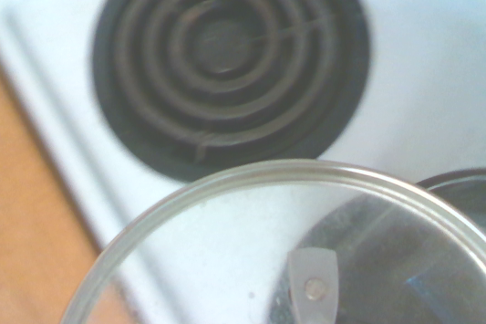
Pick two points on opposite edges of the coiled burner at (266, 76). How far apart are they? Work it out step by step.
Real size ≈ 17.2 cm
Edge pixels: (95, 76), (365, 76)
Size in pixels = 365 - 95 = 270 px
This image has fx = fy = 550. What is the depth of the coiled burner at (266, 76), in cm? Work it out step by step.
Distance from the camera = focal length * real size / size in pixels = 550 * 17.2 / 270 = 35.0 cm
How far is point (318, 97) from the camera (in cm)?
34.4
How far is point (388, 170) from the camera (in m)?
0.341
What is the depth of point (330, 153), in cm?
34.5
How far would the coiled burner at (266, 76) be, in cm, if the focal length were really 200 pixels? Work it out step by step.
Distance from the camera = focal length * real size / size in pixels = 200 * 17.2 / 270 = 12.7 cm
